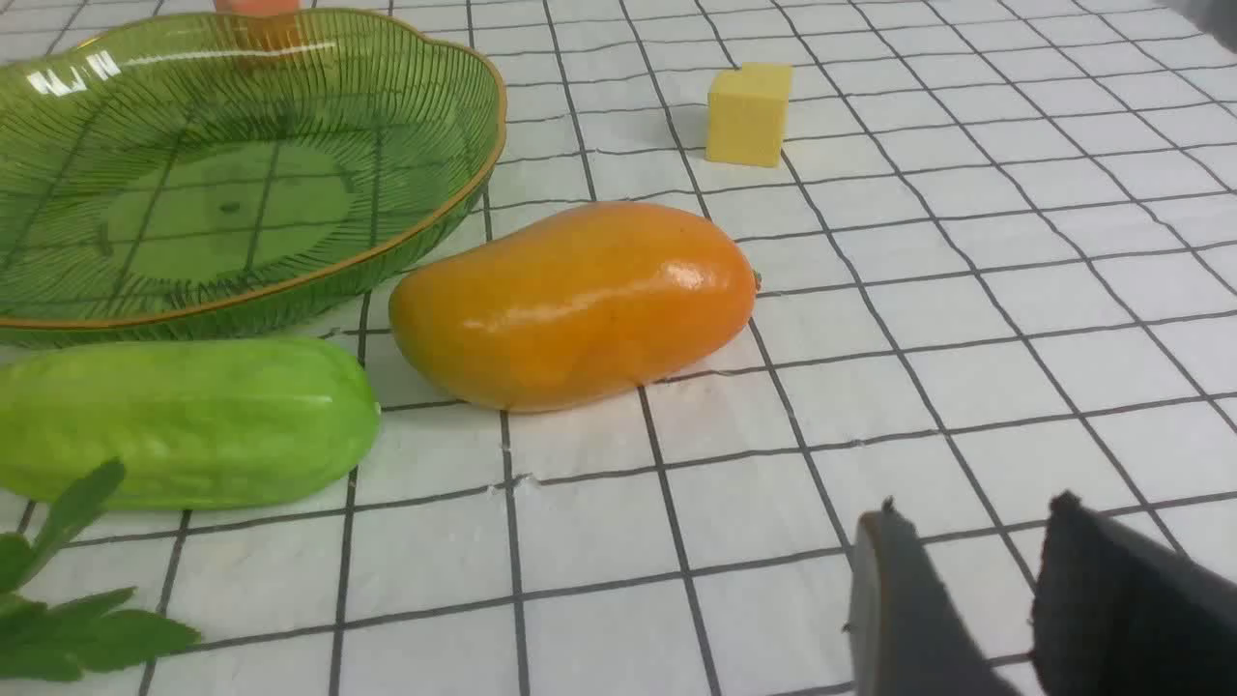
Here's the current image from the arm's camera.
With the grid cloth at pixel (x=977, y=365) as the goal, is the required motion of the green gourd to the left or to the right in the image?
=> right
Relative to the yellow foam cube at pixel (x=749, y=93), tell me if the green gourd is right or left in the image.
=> left
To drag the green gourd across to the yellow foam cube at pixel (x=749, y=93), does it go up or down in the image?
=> up
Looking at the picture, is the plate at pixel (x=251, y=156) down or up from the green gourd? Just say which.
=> up
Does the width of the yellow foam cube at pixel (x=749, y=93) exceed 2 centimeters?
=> yep
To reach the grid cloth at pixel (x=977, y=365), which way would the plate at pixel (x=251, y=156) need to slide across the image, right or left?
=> right
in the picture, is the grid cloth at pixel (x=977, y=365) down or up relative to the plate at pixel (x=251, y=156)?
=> down
